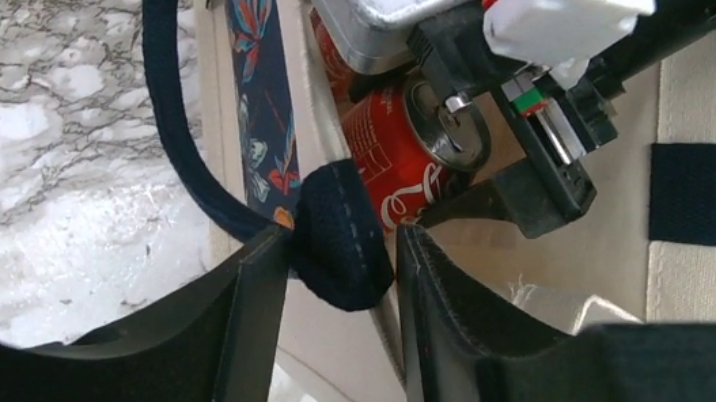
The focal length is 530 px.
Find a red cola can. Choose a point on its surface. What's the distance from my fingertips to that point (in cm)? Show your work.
Where the fingertips would meet: at (340, 236), depth ≈ 14.9 cm
Red cola can: at (410, 148), depth ≈ 23.0 cm
Forward = object depth - fingertip depth = 23.0 - 14.9 = 8.1 cm
Right of the fingertips ≈ 2.6 cm
Down from the fingertips ≈ -2.8 cm
Straight-line distance = √(forward² + right² + down²) = √(8.1² + 2.6² + (-2.8)²) = 9.0 cm
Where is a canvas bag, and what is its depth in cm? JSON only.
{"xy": [595, 270], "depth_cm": 22.6}
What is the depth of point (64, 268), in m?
0.329
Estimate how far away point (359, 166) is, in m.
0.243
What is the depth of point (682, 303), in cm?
19.6
